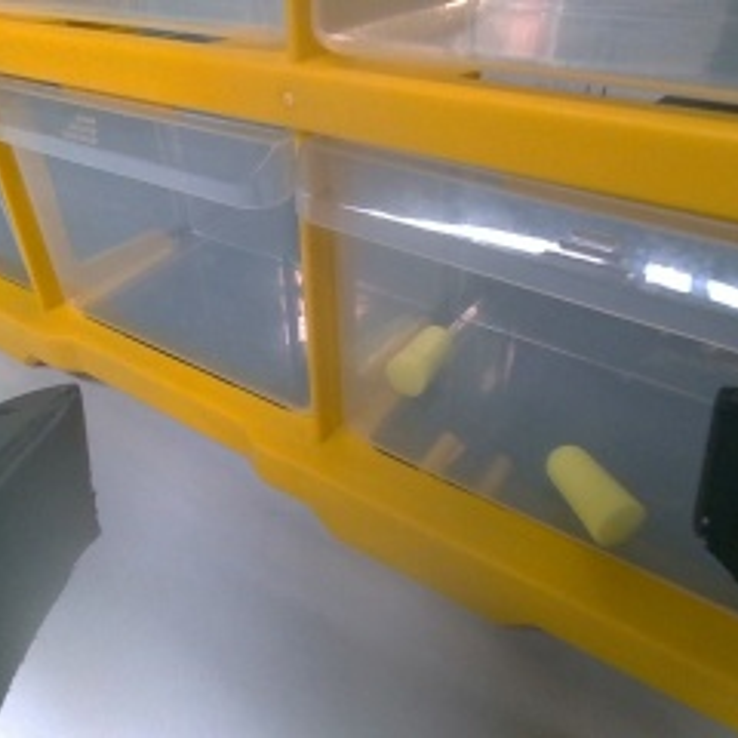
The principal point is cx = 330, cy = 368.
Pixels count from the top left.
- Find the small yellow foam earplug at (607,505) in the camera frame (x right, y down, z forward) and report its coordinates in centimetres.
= (5.7, 2.9, 13.8)
